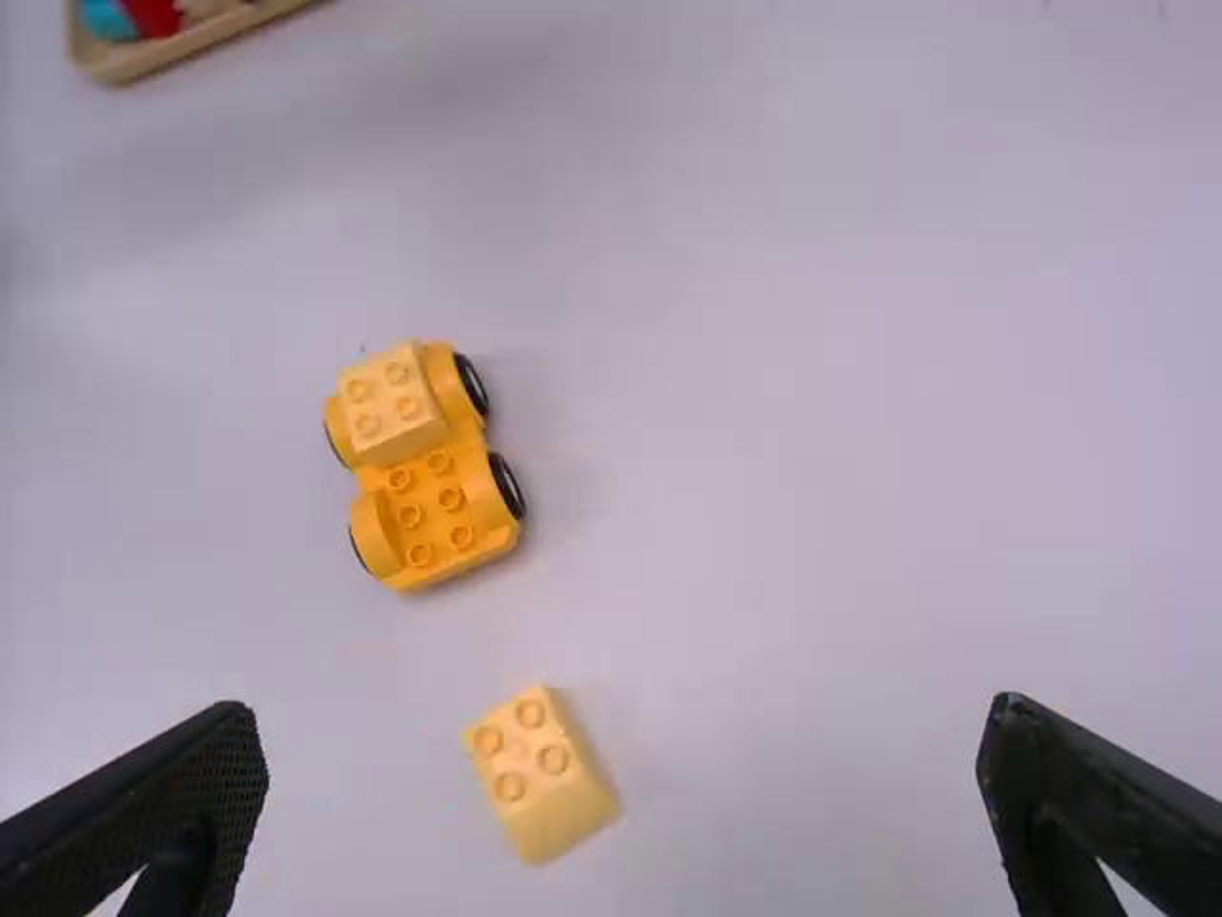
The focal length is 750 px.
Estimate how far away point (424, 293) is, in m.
0.342
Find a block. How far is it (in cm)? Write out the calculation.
Location: (548, 791)
Edges: (498, 710), (580, 841)
Apparent size = sqrt((580 - 498)^2 + (841 - 710)^2) = 155 px
Real size: about 4.9 cm
Depth = focal length * real size / apparent size = 750 * 4.9 / 155 = 23.7 cm
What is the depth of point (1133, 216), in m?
0.296
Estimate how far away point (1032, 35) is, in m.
0.340
